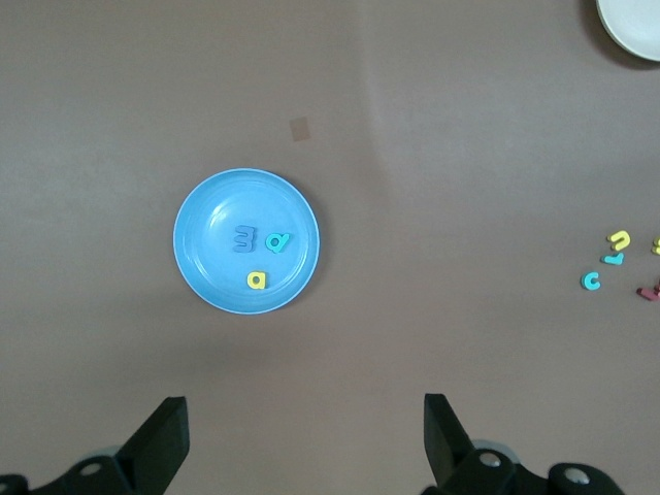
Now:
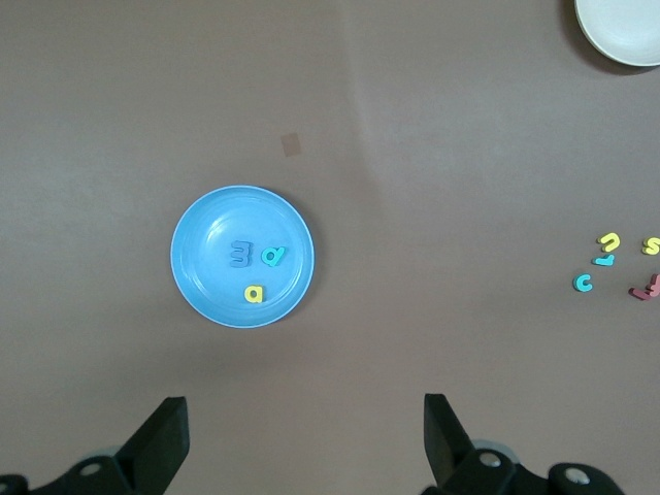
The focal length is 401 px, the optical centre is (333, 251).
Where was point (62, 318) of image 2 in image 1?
[60, 298]
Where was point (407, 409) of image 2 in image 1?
[408, 403]
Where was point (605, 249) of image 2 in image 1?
[615, 247]
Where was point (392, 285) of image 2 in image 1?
[397, 276]
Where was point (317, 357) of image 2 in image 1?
[318, 346]
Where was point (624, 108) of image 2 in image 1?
[640, 104]
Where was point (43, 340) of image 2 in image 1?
[41, 320]
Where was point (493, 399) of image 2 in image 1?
[495, 396]
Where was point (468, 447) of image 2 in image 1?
on the gripper
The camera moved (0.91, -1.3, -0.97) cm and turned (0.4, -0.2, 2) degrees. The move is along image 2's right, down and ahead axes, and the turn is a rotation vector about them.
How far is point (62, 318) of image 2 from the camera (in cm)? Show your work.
In image 1: (60, 298)
Lens distortion: small
Corrected for the turn = (60, 298) rotated by (-0.4, 0.2, -2) degrees = (64, 310)
Parallax in y = 310 − 318 = -8 px, too small to triangulate
Estimated depth ≈ 58.3 cm
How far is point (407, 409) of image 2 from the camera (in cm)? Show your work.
In image 1: (408, 403)
Lens distortion: small
Corrected for the turn = (408, 403) rotated by (-0.4, 0.2, -2) degrees = (415, 404)
Parallax in x = 415 − 407 = 8 px, too small to triangulate
Estimated depth ≈ 59.9 cm
